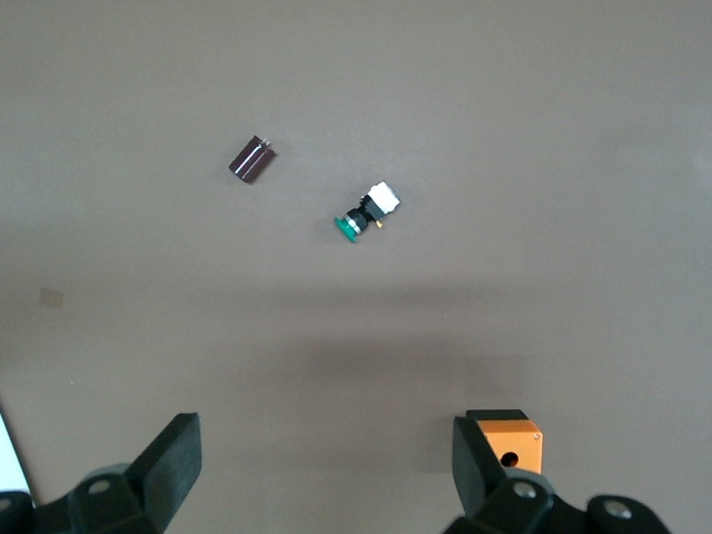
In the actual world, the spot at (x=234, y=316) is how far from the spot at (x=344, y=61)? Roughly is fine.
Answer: 345 millimeters.
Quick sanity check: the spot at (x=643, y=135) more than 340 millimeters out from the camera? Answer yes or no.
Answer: Yes.
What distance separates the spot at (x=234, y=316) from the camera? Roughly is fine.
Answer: 556 millimeters.
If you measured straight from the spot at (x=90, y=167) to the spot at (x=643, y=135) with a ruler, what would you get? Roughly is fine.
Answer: 689 millimeters.
